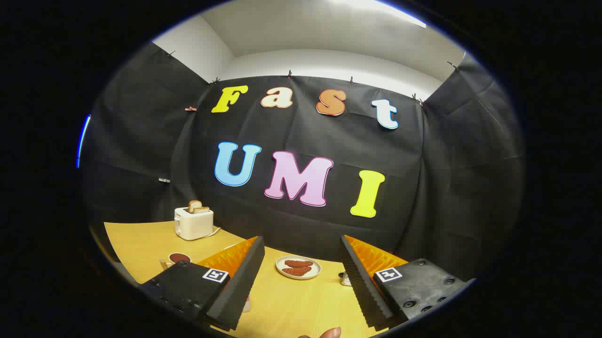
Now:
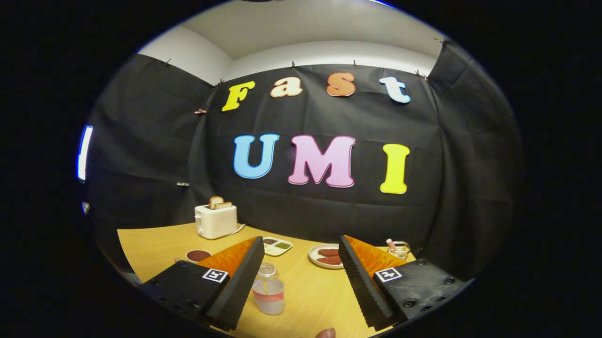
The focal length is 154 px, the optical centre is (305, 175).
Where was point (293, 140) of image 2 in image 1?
[274, 154]
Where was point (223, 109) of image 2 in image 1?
[212, 110]
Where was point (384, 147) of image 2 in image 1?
[361, 173]
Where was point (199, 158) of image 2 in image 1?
[183, 158]
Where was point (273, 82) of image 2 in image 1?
[266, 90]
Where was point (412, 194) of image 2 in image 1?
[380, 218]
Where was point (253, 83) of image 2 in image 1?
[246, 88]
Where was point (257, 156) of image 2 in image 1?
[238, 165]
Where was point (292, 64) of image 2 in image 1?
[289, 72]
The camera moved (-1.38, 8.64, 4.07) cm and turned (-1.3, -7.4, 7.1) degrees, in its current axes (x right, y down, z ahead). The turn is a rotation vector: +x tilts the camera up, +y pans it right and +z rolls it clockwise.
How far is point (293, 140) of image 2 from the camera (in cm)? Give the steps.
In image 1: (274, 154)
Lens distortion: too large to triangulate
Depth by eye ≈ 84.2 cm
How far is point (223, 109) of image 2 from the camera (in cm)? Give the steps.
In image 1: (212, 110)
Lens distortion: too large to triangulate
Depth by eye ≈ 104.2 cm
